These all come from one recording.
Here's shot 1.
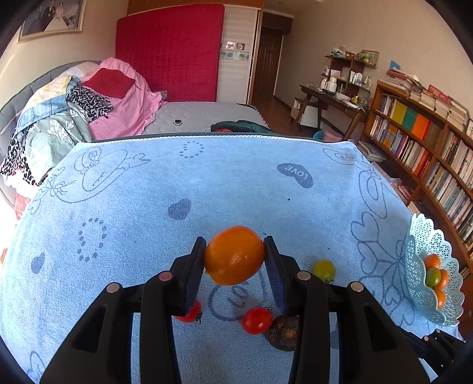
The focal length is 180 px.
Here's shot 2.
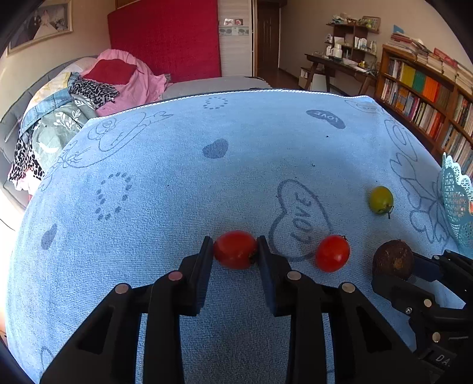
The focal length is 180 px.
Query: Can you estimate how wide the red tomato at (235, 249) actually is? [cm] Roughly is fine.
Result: 3 cm.
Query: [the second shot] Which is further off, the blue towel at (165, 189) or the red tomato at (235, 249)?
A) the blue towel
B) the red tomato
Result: A
